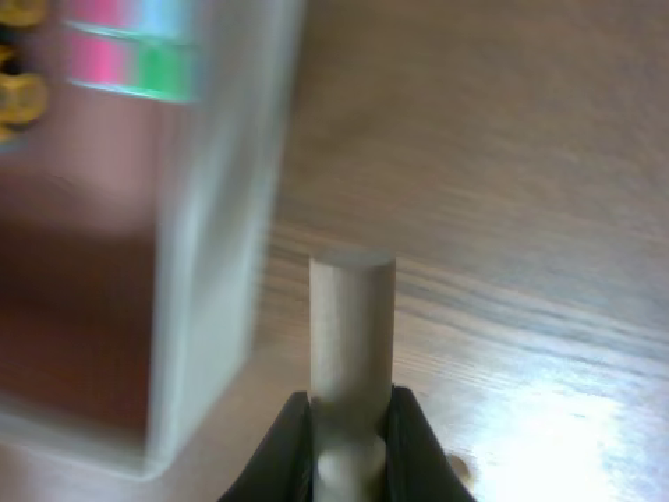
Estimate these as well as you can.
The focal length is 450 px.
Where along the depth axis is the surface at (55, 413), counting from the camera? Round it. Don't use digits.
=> Seven inches
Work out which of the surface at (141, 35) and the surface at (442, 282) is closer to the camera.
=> The surface at (141, 35)
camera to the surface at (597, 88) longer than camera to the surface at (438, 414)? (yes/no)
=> No
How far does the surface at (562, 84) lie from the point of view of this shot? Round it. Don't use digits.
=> Seven inches
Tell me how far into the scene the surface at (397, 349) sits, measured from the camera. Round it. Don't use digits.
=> Nine inches
